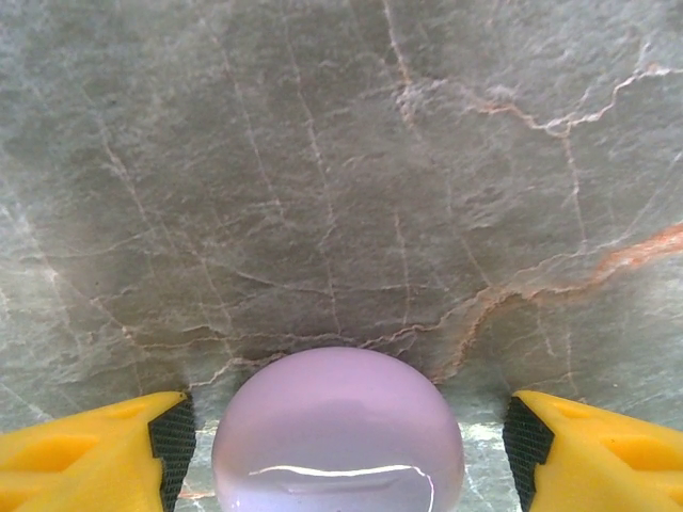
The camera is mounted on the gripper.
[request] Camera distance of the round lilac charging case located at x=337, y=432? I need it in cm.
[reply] Depth: 7.3 centimetres.
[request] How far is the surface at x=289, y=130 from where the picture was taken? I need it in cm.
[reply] Estimated at 6.9 centimetres.
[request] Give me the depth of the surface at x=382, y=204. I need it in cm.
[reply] The camera is 7.4 centimetres from the surface at x=382, y=204.
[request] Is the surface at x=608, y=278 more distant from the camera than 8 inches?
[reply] No.
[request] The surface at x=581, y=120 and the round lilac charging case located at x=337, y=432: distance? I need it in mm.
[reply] 68 millimetres or so.
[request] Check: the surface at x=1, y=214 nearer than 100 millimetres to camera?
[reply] Yes.
